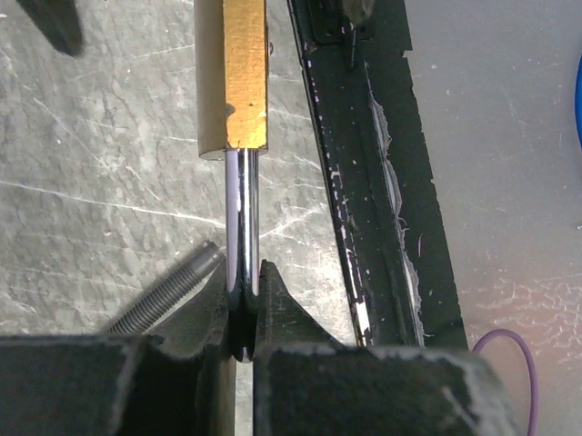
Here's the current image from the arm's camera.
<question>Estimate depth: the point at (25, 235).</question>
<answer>About 351 mm.</answer>
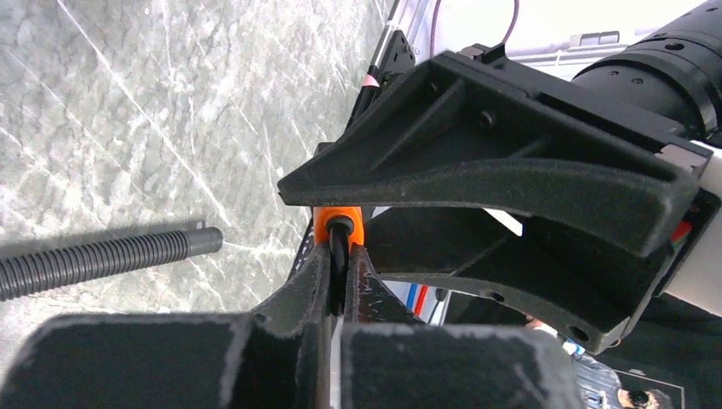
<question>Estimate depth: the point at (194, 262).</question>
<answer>About 327 mm.</answer>
